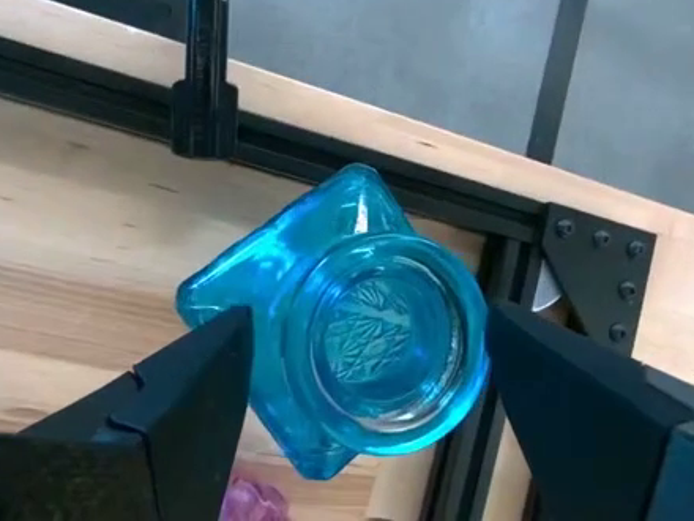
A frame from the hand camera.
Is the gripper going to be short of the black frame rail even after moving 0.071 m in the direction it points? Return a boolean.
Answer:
true
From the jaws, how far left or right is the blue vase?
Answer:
left 0.003 m
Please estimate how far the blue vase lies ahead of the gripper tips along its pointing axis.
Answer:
0.010 m
